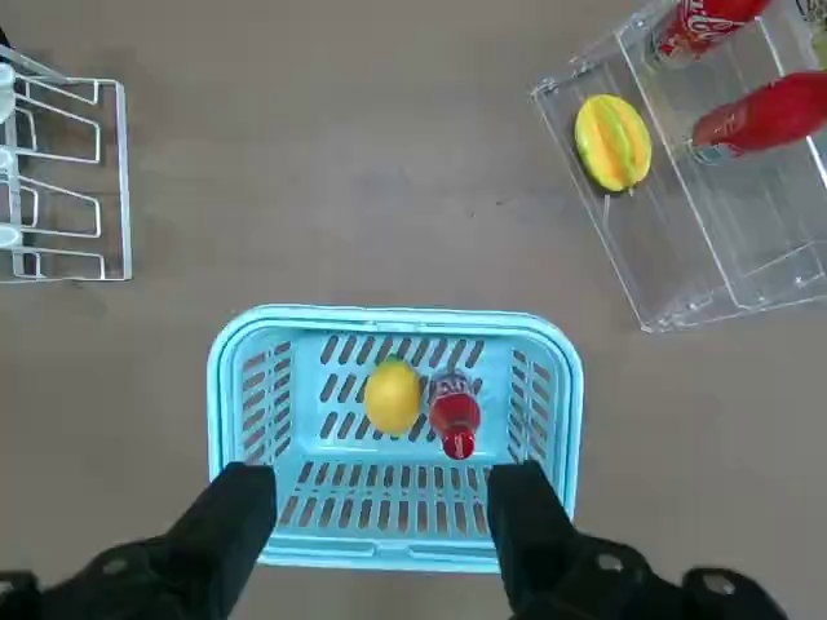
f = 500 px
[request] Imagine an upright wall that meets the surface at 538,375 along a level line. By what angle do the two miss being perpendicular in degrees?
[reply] 84 degrees
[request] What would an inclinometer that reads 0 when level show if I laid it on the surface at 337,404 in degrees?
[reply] 1 degree
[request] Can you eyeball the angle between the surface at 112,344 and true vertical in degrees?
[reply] 90 degrees
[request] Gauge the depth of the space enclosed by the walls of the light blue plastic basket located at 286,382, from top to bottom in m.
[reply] 0.179 m
